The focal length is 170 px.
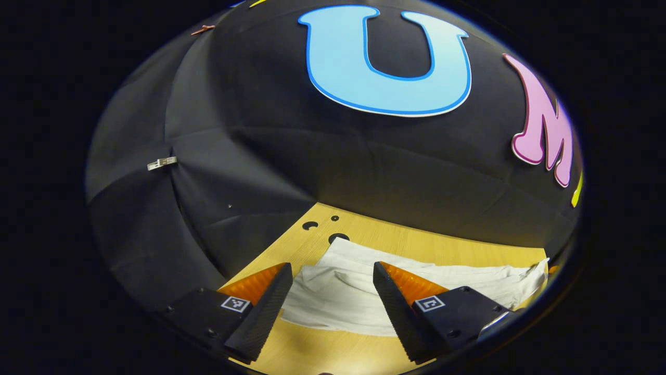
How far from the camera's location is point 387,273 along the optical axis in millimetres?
115

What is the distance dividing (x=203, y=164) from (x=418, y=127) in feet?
1.936

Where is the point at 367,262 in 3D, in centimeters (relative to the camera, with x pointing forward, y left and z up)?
(33.2, -7.7, -17.9)

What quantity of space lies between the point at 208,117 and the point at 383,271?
1.955 ft

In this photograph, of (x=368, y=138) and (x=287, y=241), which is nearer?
(x=368, y=138)

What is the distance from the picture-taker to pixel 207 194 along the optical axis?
0.451m

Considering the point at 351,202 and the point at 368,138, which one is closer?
the point at 368,138

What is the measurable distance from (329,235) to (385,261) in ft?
0.542

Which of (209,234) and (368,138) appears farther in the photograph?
(209,234)

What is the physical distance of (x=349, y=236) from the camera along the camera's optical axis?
0.423 meters

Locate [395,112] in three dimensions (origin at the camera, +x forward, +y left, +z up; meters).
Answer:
(0.232, -0.104, 0.148)

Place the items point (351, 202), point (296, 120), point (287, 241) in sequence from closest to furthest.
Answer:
1. point (296, 120)
2. point (287, 241)
3. point (351, 202)

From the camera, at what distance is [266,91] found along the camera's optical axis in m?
0.293

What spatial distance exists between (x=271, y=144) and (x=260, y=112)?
4.08 inches

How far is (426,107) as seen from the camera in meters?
0.204

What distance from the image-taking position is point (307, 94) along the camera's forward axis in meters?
0.271

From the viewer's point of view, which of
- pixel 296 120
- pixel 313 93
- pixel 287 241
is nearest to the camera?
pixel 313 93

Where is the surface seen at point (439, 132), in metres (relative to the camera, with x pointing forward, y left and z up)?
(0.227, -0.183, 0.114)

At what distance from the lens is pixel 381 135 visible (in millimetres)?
280

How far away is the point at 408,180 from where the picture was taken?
328mm

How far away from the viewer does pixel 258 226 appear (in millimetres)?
572

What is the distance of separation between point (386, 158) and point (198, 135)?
1.798 ft

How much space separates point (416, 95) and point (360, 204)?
1.140 feet
